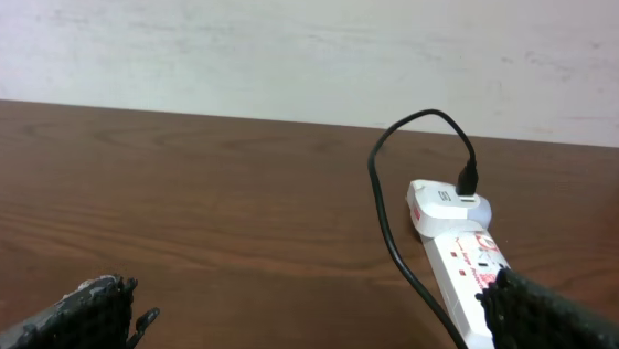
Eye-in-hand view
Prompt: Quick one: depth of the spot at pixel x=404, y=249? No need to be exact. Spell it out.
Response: fourteen inches

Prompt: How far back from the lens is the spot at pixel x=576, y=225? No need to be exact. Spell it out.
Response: sixteen inches

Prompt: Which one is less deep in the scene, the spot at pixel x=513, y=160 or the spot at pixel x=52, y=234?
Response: the spot at pixel x=52, y=234

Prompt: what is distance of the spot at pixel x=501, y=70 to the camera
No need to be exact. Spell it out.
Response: twenty-two inches

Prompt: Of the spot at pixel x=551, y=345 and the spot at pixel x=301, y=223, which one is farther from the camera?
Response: the spot at pixel x=301, y=223

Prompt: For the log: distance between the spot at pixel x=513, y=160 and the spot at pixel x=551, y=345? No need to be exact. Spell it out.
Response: twenty-one inches

